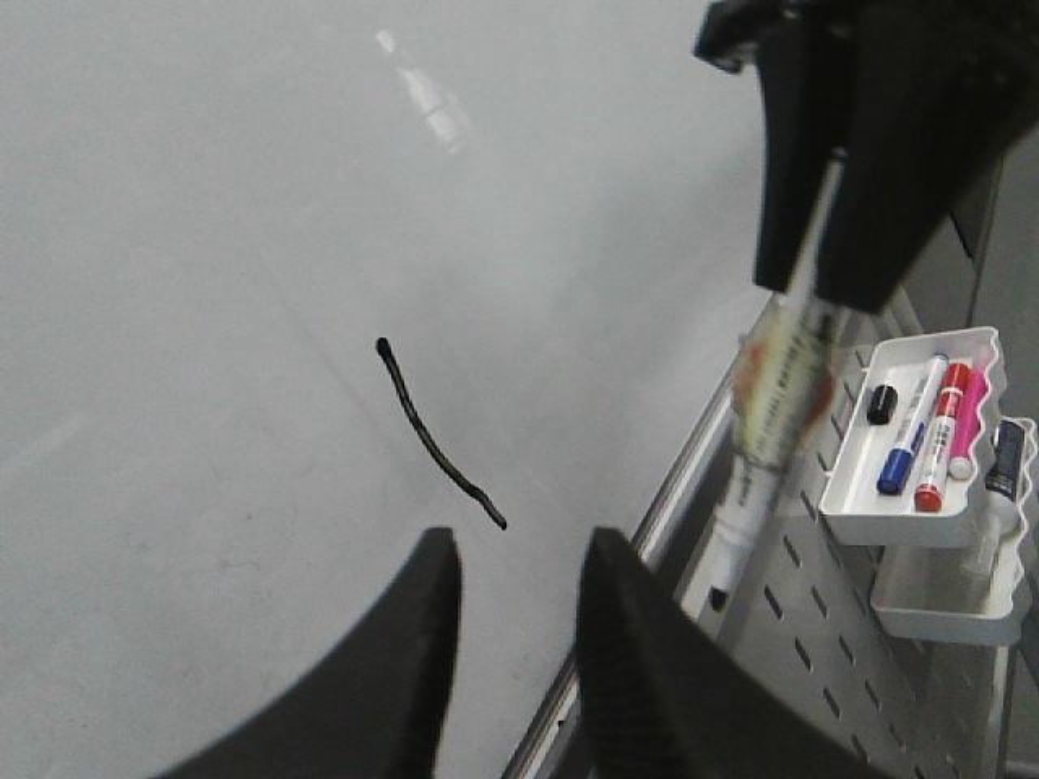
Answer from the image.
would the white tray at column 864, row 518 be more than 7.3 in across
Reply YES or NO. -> NO
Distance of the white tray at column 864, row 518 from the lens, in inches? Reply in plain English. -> The white tray at column 864, row 518 is at a depth of 19.7 in.
